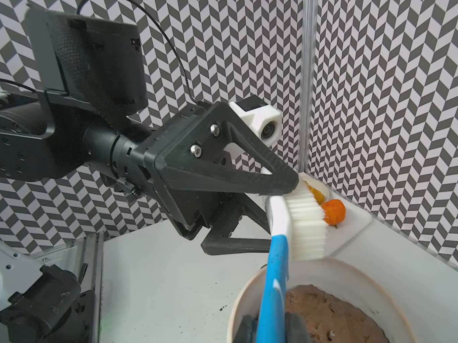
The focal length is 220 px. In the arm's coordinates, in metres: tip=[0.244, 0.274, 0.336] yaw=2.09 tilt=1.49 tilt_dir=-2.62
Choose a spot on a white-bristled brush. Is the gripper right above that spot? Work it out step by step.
White-bristled brush: at (281, 251)
Spot straight below the gripper: (268, 322)
Offset right in the picture ≈ 0.008 m
Offset up in the picture ≈ 0.031 m
Picture right, in the arm's axes = (cos(yaw), sin(yaw)) = (cos(2.09), sin(2.09)) = (-0.496, 0.868)
Picture up, in the arm's axes = (-sin(yaw), cos(yaw)) = (-0.868, -0.496)
Move = offset right × picture right + offset up × picture up = 0.008 × (-0.496, 0.868) + 0.031 × (-0.868, -0.496) = (-0.031, -0.008) m
New position = tip + move = (0.244, 0.274) + (-0.031, -0.008) = (0.213, 0.266) m
Distance to move = √((-0.031)² + (-0.008)²) = 0.032 m
Lined up (within 0.02 m)? 0.032 ≥ 0.02, so no
